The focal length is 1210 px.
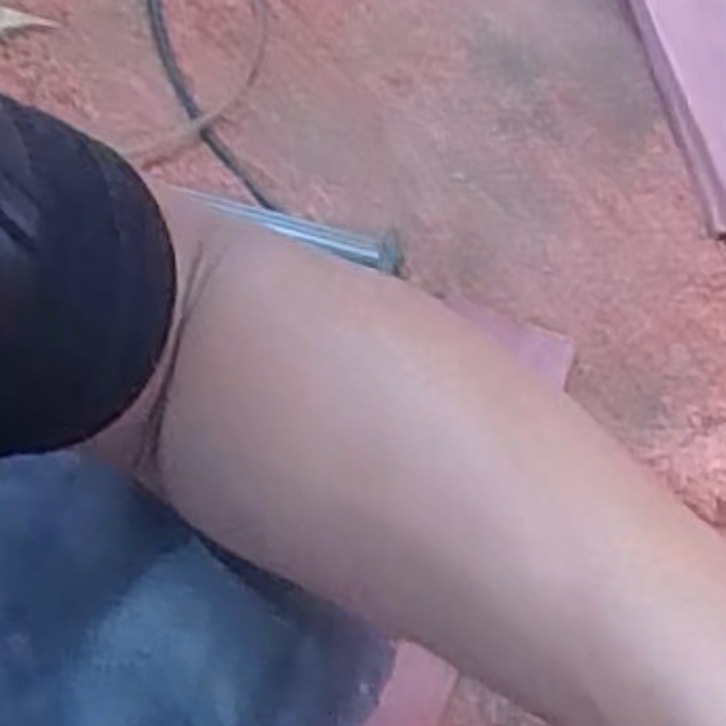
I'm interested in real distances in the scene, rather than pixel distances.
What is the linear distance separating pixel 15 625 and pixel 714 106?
68.6cm

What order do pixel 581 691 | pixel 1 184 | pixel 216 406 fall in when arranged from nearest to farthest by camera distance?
pixel 581 691 → pixel 1 184 → pixel 216 406

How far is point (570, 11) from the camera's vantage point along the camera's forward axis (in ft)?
3.042

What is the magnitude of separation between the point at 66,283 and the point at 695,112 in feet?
2.247

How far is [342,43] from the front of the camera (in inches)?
35.98

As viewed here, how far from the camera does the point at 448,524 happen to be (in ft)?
0.880

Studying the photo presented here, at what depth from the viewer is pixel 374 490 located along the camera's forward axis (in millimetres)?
280

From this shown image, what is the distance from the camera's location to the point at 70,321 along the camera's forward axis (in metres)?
0.290

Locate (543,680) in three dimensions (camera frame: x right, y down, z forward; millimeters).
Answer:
(38, 67, 251)

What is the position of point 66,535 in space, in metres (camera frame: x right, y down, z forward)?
(-0.091, 0.053, 0.377)

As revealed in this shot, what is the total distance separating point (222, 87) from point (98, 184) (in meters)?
0.615

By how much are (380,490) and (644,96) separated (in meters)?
0.673

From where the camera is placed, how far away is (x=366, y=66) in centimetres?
90.2

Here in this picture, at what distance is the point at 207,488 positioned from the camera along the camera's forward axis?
32.5 centimetres

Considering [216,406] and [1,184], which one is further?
[216,406]

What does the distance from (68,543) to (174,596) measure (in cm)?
4.4

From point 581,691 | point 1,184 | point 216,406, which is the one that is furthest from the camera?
point 216,406

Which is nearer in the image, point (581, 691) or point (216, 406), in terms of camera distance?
point (581, 691)

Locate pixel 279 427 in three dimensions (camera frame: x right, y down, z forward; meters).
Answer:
(-0.020, 0.016, 0.298)

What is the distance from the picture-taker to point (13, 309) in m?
0.282

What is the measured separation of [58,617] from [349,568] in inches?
4.24

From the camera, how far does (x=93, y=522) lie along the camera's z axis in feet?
1.228
